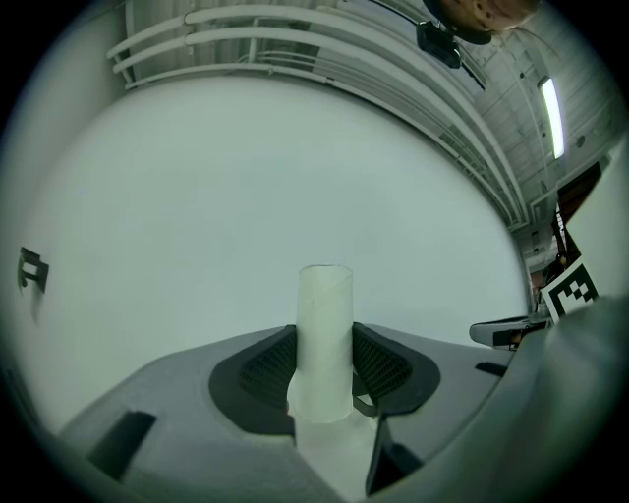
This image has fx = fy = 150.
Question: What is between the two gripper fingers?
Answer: A pale, whitish cylinder is between the gripper fingers.

Question: From the camera, how far is the spot at x=276, y=258? Use cm.
Answer: 26.8 cm

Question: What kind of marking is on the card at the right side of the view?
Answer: It has a black-and-white pattern of squares, like a fiducial marker.

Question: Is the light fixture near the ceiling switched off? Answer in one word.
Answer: No

